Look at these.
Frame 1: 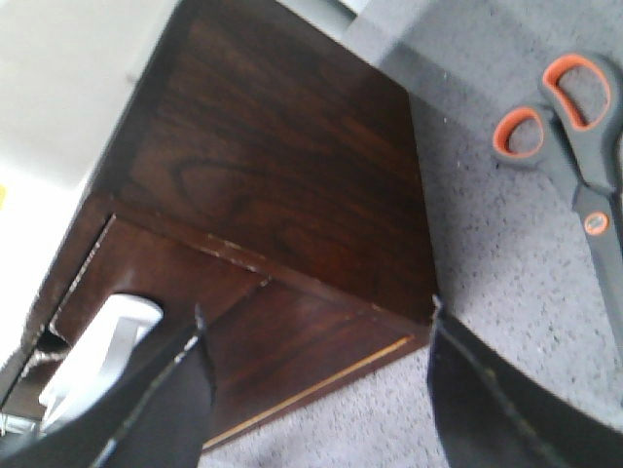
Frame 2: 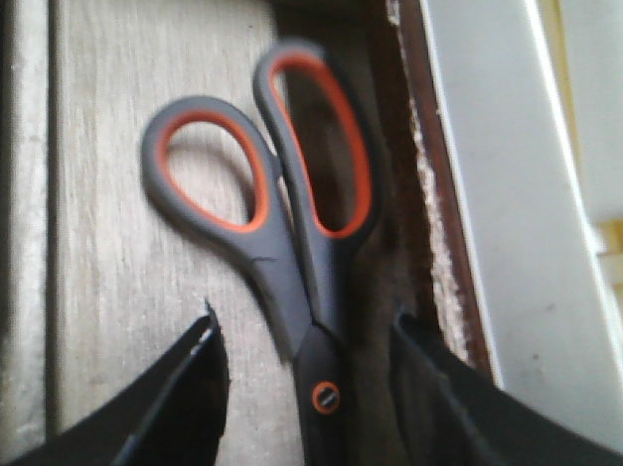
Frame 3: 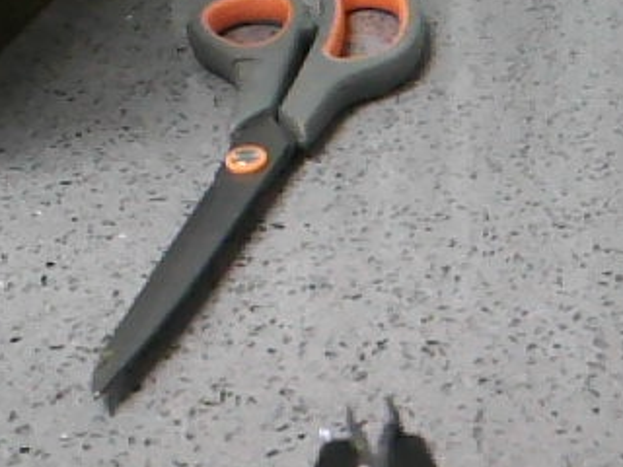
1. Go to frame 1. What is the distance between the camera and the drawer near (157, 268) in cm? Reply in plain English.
Approximately 22 centimeters.
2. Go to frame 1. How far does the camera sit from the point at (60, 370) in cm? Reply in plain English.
Around 29 centimeters.
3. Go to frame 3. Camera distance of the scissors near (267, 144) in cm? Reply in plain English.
Its depth is about 27 centimeters.
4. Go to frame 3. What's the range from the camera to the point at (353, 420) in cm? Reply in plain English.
I'd say 18 centimeters.
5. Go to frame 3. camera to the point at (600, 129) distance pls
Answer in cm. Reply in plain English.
I'd say 27 centimeters.
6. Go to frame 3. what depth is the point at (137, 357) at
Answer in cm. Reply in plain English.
About 20 centimeters from the camera.
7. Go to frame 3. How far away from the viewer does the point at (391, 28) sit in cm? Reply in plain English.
Approximately 34 centimeters.
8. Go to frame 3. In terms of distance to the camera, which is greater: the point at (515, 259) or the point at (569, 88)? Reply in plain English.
My answer is the point at (569, 88).
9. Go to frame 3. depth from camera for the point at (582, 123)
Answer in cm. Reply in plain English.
Close to 27 centimeters.
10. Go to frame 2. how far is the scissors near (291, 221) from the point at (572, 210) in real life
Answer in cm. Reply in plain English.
It comes to 9 centimeters.
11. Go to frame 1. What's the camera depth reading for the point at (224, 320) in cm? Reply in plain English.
Close to 26 centimeters.
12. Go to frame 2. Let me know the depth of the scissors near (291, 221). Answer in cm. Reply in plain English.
17 centimeters from the camera.
